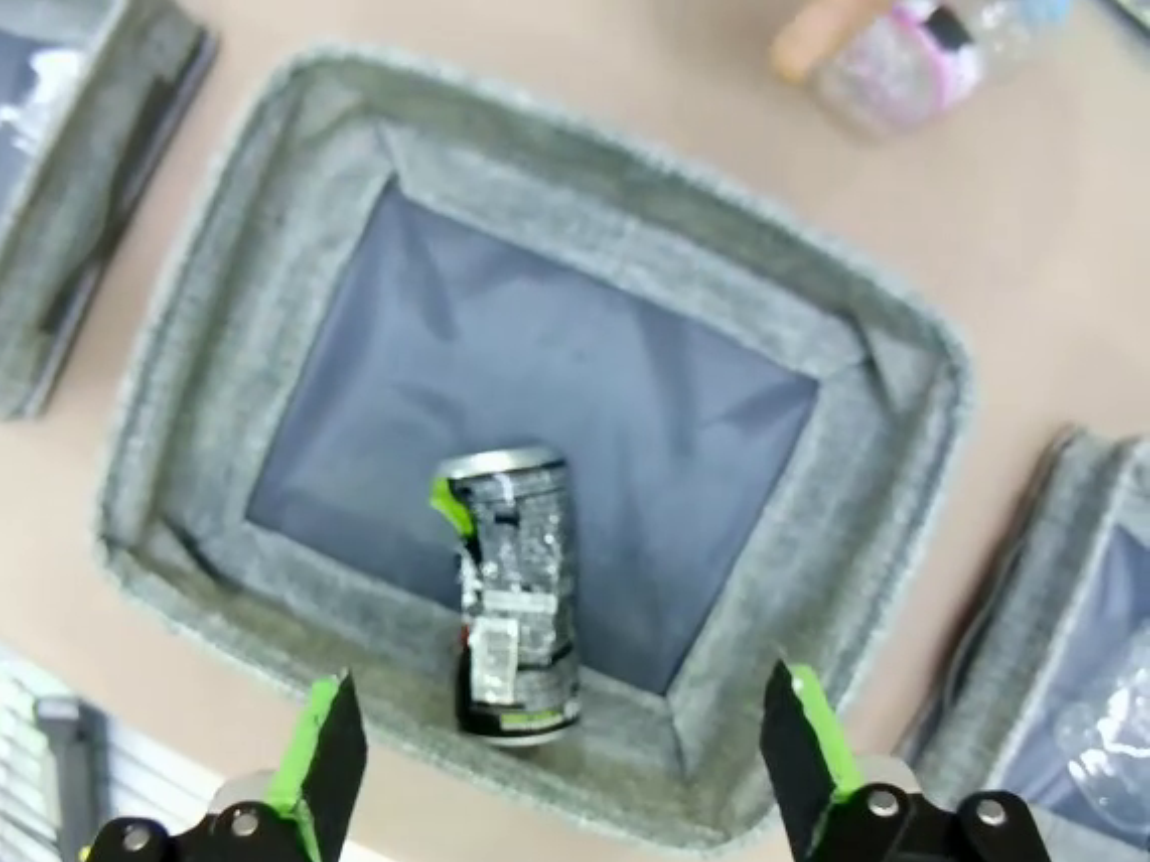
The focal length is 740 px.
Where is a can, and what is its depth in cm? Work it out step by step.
Position in the image: (510, 591)
Endpoints: (497, 449), (524, 746)
Size in pixels = √((524 - 497)² + (746 - 449)²) = 298 px
Actual size ≈ 11.1 cm
Depth = focal length · actual size / size in pixels = 740 · 11.1 / 298 = 27.6 cm
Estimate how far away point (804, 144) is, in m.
0.29
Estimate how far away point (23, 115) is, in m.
0.29
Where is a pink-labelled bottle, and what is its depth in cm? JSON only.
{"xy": [909, 47], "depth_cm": 23.5}
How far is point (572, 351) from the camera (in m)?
0.30
